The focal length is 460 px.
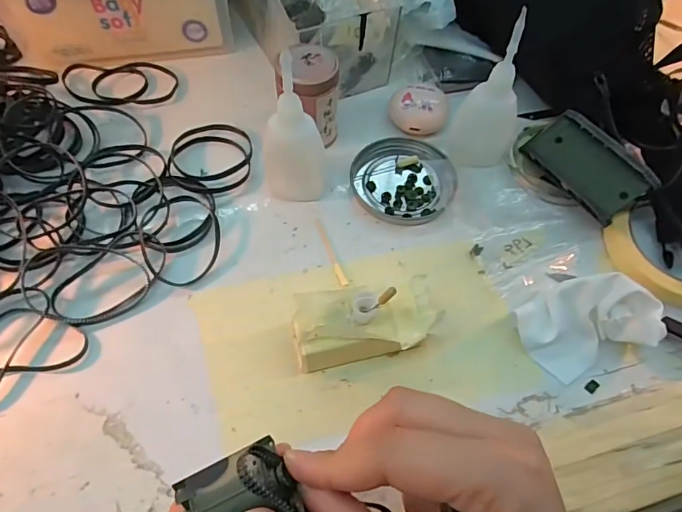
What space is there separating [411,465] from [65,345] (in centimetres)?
23.4

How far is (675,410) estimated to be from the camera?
0.264 meters

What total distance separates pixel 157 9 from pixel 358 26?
0.555 ft

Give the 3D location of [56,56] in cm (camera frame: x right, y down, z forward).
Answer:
(-24.3, -17.0, 41.1)

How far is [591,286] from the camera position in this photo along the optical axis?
28.1 cm

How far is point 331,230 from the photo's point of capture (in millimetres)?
333

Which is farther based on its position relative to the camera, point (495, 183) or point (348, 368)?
point (495, 183)

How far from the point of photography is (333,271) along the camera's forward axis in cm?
31.3

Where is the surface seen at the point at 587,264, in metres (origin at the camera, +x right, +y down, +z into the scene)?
(0.176, 0.006, 0.325)

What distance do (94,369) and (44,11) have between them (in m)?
0.288

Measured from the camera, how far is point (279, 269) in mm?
317

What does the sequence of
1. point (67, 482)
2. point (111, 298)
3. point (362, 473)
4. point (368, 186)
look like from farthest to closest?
point (368, 186), point (111, 298), point (67, 482), point (362, 473)

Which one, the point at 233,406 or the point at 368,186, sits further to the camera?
the point at 368,186

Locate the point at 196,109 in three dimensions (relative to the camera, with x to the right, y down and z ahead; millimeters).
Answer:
(-120, -121, 394)

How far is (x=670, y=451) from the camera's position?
25.4 cm

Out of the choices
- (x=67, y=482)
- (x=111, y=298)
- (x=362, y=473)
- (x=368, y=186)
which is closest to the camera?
(x=362, y=473)

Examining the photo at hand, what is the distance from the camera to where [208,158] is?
36.6 centimetres

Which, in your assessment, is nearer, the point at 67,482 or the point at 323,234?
the point at 67,482

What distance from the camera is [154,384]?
27.3 cm

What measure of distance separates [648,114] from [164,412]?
0.403 metres

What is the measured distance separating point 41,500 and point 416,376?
0.213 meters

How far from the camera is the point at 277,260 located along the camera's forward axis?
320 millimetres

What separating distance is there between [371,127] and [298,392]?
0.224 metres
